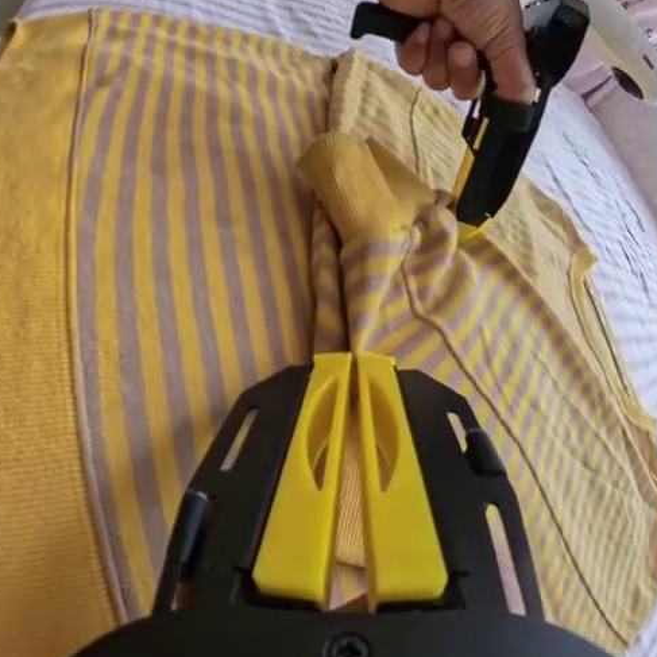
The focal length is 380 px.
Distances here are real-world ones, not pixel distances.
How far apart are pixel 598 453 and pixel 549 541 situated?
13.1 cm

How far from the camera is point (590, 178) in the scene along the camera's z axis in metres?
0.837

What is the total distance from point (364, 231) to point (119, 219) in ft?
0.456

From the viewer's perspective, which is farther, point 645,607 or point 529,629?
point 645,607

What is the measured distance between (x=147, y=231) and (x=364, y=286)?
124 millimetres

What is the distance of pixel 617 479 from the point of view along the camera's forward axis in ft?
0.982

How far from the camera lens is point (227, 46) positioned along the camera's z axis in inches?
12.07

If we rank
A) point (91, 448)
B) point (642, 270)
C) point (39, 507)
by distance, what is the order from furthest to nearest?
point (642, 270) > point (91, 448) > point (39, 507)

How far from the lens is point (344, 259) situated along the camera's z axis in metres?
0.225

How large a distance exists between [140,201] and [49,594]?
0.194 metres

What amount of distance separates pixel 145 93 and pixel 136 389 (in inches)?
8.65

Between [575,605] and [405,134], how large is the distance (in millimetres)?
468

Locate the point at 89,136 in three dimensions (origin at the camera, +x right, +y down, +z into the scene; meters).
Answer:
(-0.150, -0.121, 0.196)

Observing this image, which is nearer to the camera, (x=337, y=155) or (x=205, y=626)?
(x=205, y=626)

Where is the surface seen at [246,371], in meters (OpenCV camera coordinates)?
(-0.041, 0.021, 0.187)

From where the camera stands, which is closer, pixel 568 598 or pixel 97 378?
pixel 97 378

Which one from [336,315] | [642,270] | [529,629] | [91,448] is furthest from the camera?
[642,270]

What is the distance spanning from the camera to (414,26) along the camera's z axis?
192 mm

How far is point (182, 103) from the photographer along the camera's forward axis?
0.248 metres

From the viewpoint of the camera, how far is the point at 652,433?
15.07 inches

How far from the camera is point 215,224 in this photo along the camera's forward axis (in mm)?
216

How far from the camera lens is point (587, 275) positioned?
18.77 inches

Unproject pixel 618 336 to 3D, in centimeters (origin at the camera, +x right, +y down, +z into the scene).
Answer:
(43.9, 0.4, 47.2)
